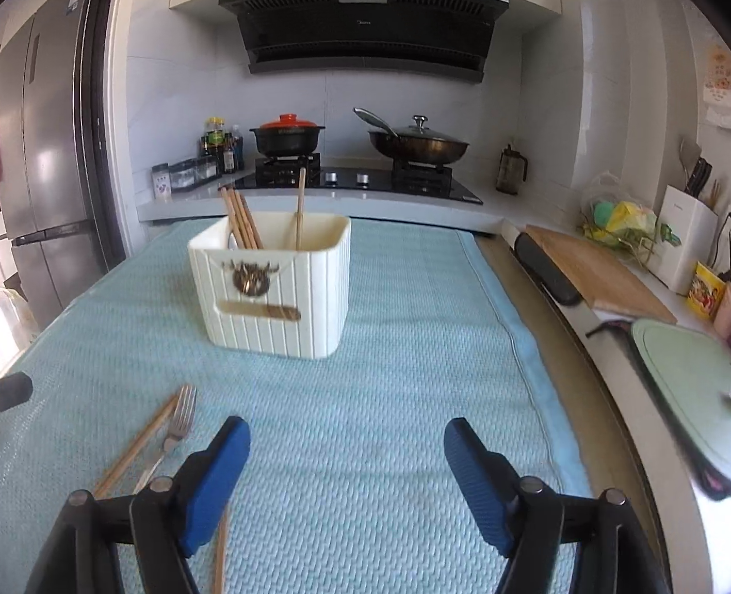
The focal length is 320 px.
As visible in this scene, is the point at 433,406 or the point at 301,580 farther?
the point at 433,406

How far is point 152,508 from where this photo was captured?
50 millimetres

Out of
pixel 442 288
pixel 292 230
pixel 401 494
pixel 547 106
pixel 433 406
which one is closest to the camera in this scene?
pixel 401 494

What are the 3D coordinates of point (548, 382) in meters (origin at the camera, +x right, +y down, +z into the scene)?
(0.221, 0.095, 0.325)

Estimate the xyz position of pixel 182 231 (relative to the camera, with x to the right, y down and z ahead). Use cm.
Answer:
(-45.2, -17.7, 69.2)

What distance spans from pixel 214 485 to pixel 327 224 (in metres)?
0.34

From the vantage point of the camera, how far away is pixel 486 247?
2.263 feet

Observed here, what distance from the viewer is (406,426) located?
0.885 feet

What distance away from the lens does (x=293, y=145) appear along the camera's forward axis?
90.5 cm

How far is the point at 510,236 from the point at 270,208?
578 millimetres

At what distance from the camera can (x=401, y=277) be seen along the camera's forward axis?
0.52 m

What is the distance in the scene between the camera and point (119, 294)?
431mm

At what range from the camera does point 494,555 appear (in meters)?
0.16

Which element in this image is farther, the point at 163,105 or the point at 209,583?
the point at 163,105

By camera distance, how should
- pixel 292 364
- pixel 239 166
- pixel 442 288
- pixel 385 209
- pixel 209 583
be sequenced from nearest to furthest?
1. pixel 209 583
2. pixel 292 364
3. pixel 442 288
4. pixel 385 209
5. pixel 239 166

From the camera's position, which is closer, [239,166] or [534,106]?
[534,106]

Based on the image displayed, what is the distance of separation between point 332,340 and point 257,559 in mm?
228

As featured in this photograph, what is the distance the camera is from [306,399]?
0.28 m

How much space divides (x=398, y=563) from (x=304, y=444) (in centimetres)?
12.7

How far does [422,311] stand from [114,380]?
41.1 centimetres

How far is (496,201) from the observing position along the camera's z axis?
2.983ft

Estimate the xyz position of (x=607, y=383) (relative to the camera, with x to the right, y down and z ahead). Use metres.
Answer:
(0.299, 0.093, 0.293)

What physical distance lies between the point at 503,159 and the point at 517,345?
3.189 feet
